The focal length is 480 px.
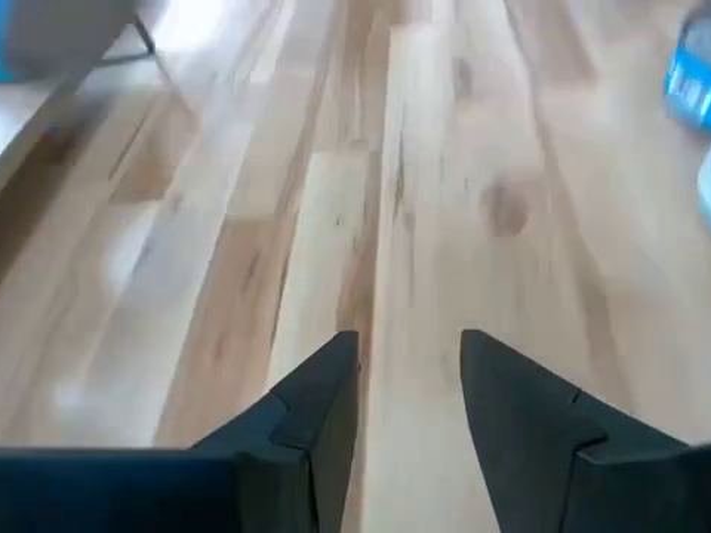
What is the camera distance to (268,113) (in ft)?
1.074

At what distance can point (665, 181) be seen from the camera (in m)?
0.229

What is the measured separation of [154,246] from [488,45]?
0.843 feet

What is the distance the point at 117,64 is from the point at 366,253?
321 millimetres

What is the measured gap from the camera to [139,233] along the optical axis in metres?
0.276

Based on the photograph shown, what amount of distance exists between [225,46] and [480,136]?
0.804 ft

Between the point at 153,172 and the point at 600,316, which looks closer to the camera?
the point at 600,316

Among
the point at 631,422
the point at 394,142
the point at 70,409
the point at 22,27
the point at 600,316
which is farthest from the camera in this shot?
the point at 22,27

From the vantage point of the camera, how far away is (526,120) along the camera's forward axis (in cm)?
27.5

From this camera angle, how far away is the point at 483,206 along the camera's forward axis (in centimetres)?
24.1

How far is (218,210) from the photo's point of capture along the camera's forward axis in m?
0.275

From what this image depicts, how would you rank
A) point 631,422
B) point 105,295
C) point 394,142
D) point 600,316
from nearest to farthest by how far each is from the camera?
point 631,422
point 600,316
point 105,295
point 394,142

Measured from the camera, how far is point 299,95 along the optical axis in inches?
13.19

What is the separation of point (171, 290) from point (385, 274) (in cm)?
10.9

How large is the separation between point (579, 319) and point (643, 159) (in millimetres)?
106

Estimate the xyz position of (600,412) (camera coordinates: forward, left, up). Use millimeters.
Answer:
(66, -35, -21)

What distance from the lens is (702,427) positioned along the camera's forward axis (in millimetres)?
160

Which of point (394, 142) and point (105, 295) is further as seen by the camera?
point (394, 142)

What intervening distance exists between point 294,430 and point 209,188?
249 millimetres

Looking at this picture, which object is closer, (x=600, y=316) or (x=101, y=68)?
(x=600, y=316)

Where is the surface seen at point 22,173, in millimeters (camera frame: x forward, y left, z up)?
(334, 228, 63)

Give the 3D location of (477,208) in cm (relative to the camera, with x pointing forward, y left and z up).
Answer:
(24.1, -6.2, 2.9)

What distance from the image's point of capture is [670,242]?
0.208 meters
